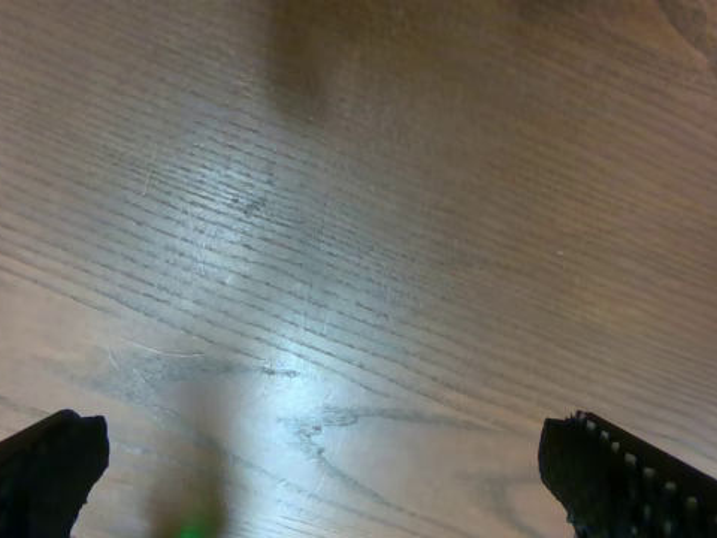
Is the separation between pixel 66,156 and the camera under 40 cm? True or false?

True

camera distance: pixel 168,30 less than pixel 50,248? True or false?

True

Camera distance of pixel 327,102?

18.6 cm

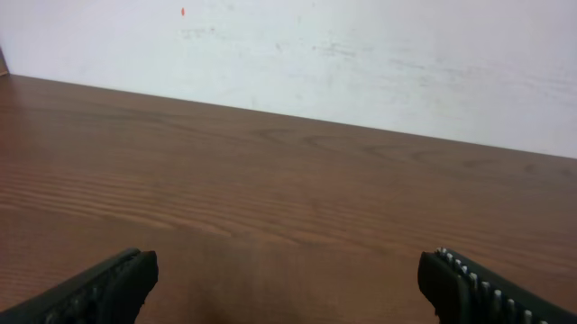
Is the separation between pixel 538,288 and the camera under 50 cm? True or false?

True

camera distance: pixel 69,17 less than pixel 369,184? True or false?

False

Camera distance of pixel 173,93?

60.2 cm

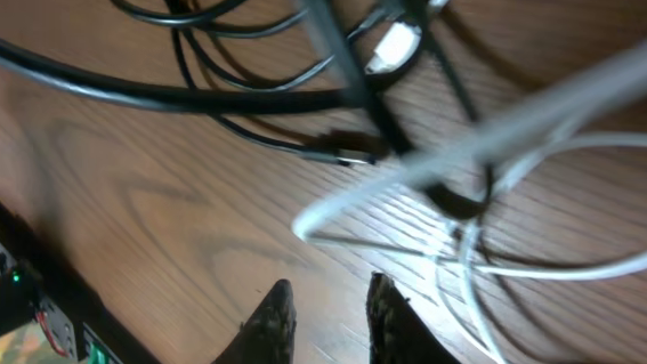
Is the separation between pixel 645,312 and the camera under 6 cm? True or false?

False

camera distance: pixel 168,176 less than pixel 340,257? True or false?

False

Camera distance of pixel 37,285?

39.1 cm

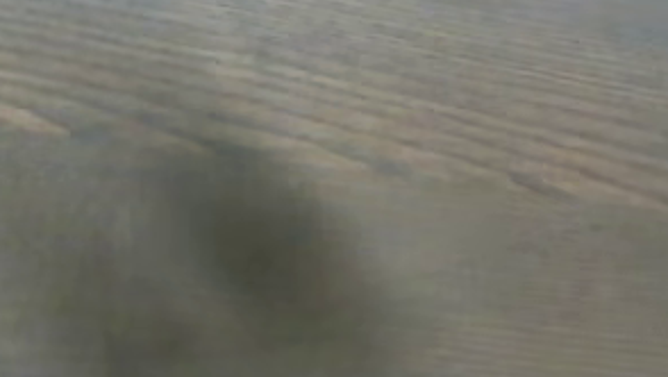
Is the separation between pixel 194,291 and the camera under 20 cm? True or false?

False

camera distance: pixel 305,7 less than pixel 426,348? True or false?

False

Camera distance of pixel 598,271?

40.4 cm

